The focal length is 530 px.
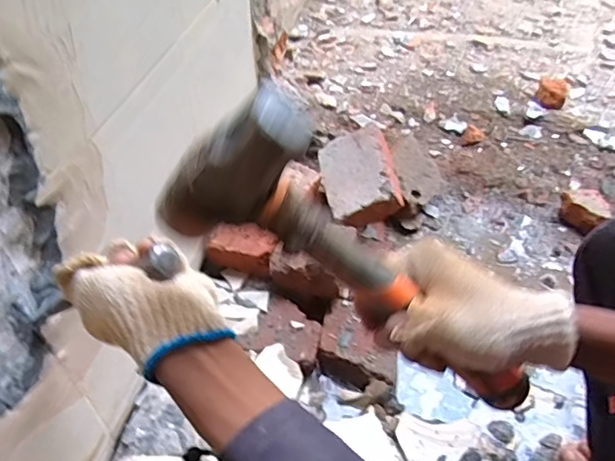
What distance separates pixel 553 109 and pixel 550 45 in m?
0.307

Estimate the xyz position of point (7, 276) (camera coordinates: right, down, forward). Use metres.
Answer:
(-0.235, 0.036, 0.415)

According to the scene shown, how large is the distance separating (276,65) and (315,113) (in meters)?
0.114

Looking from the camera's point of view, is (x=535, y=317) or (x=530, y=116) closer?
(x=535, y=317)

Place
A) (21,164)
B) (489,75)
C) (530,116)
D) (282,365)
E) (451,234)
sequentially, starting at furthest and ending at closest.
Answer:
(489,75) > (530,116) > (451,234) > (282,365) > (21,164)

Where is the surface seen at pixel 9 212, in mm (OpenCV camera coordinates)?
(-228, -14, 406)

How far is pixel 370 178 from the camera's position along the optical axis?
803mm

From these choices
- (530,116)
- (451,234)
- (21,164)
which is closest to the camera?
(21,164)

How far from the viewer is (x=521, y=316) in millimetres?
327

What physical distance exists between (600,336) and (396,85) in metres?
0.896

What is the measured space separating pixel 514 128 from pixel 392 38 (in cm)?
40.9

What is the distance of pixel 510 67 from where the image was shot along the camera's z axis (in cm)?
120.1

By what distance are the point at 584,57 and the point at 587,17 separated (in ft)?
0.783

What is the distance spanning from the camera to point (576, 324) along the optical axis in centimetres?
32.1

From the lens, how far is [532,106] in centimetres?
106.8

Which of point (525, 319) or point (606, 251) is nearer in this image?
point (525, 319)

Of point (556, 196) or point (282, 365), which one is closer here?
point (282, 365)

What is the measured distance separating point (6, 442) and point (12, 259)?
0.147 metres

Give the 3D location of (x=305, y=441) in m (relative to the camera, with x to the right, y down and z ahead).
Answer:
(-0.001, 0.126, 0.315)

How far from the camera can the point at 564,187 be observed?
93.9 cm

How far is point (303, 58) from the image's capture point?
1225 mm

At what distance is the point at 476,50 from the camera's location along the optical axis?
49.19 inches

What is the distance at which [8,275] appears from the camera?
1.368 feet
